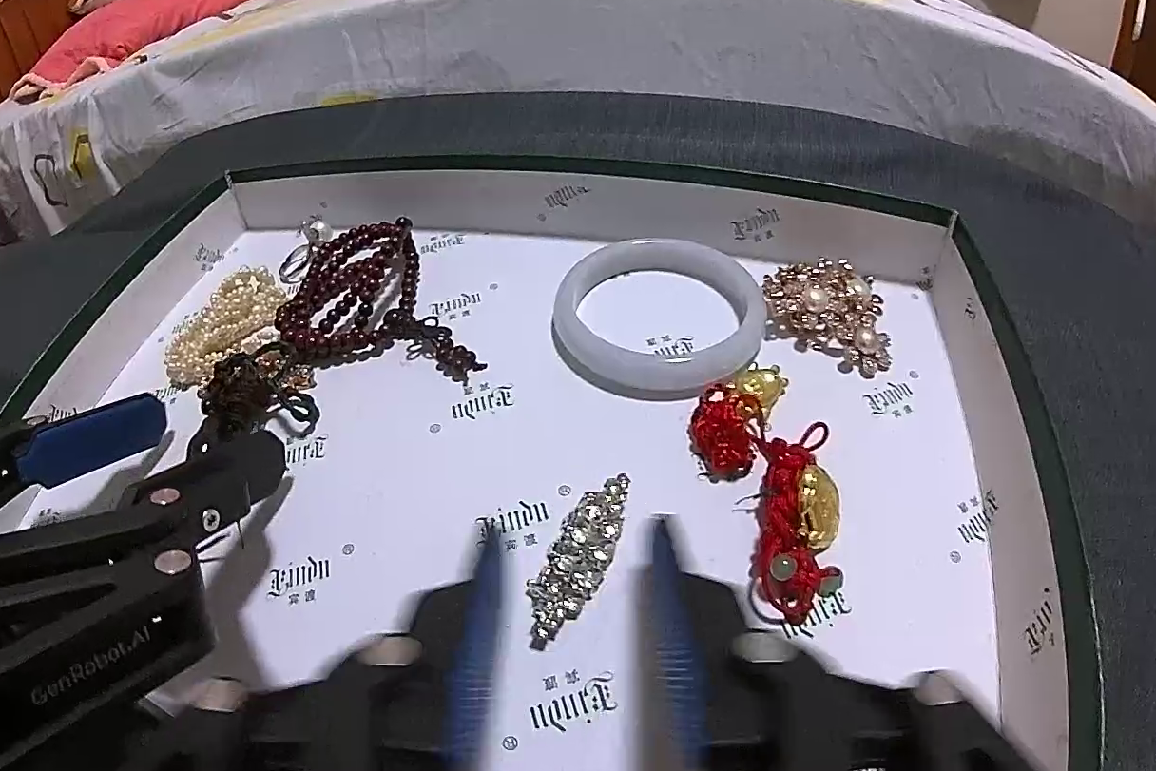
[request] I'd like to know the width of the rhinestone clip. Report lengths in inches. Digits only.
[reply] 0.6
[request] Tell me how far into the scene the rhinestone clip sits, measured from the camera. Report lengths in inches. Digits only.
[reply] 5.5
